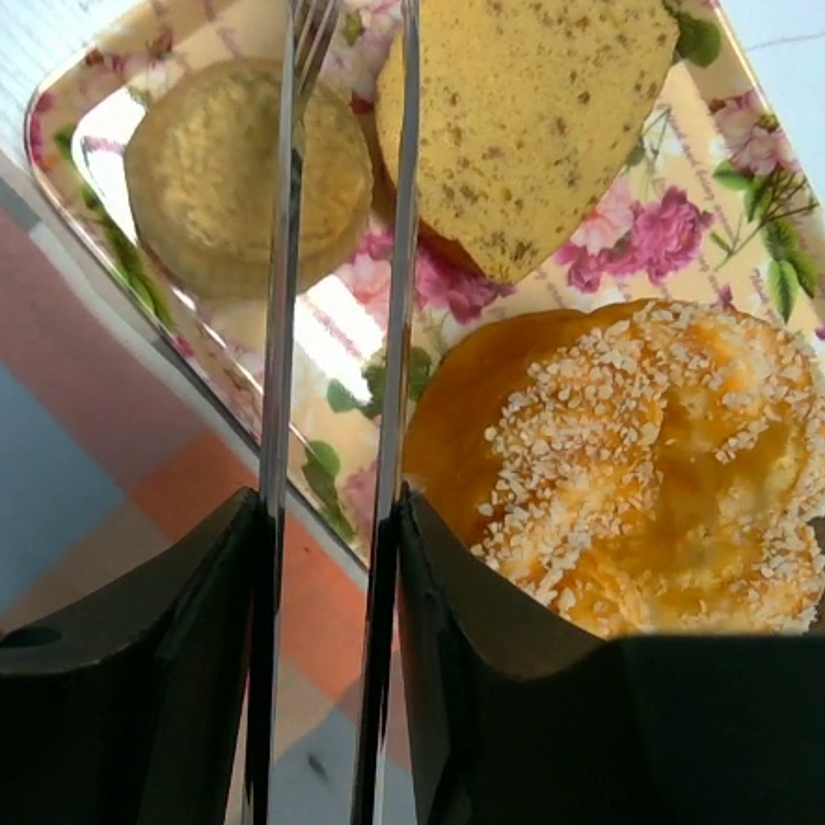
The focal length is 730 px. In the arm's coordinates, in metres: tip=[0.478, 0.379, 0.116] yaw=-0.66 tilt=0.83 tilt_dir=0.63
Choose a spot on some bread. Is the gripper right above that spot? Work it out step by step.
Bread: pixel (200, 157)
Spot straight below the gripper: (261, 452)
Error right in the image ≈ -0.021 m
Error up in the image ≈ 0.078 m
Image right, in the arm's axes = (cos(yaw), sin(yaw)) = (cos(-0.66), sin(-0.66)) = (0.790, -0.613)
Image up, in the arm's axes = (-sin(yaw), cos(yaw)) = (0.613, 0.790)
Move = error right × image right + error up × image up = -0.021 × (0.790, -0.613) + 0.078 × (0.613, 0.790) = (0.031, 0.074) m
Goal = tip + move = (0.478, 0.379) + (0.031, 0.074) = (0.509, 0.453) m
Length of the move = √(0.031² + 0.074²) = 0.080 m
Lined up (within 0.02 m)? 0.080 ≥ 0.02, so no
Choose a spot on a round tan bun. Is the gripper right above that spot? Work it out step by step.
Round tan bun: pixel (542, 442)
Spot straight below the gripper: (261, 452)
Error right in the image ≈ 0.059 m
Error up in the image ≈ 0.009 m
Image right, in the arm's axes = (cos(yaw), sin(yaw)) = (cos(-0.66), sin(-0.66)) = (0.790, -0.613)
Image up, in the arm's axes = (-sin(yaw), cos(yaw)) = (0.613, 0.790)
Move = error right × image right + error up × image up = 0.059 × (0.790, -0.613) + 0.009 × (0.613, 0.790) = (0.052, -0.029) m
Goal = tip + move = (0.478, 0.379) + (0.052, -0.029) = (0.530, 0.350) m
Length of the move = √(0.052² + (-0.029)²) = 0.060 m
Lined up (within 0.02 m)? 0.060 ≥ 0.02, so no
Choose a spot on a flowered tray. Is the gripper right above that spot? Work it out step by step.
Flowered tray: pixel (708, 216)
Spot straight below the gripper: (261, 452)
Error right in the image ≈ 0.168 m
Error up in the image ≈ 0.084 m
Image right, in the arm's axes = (cos(yaw), sin(yaw)) = (cos(-0.66), sin(-0.66)) = (0.790, -0.613)
Image up, in the arm's axes = (-sin(yaw), cos(yaw)) = (0.613, 0.790)
Move = error right × image right + error up × image up = 0.168 × (0.790, -0.613) + 0.084 × (0.613, 0.790) = (0.184, -0.037) m
Goal = tip + move = (0.478, 0.379) + (0.184, -0.037) = (0.662, 0.342) m
Length of the move = √(0.184² + (-0.037)²) = 0.188 m
Lined up (within 0.02 m)? 0.188 ≥ 0.02, so no
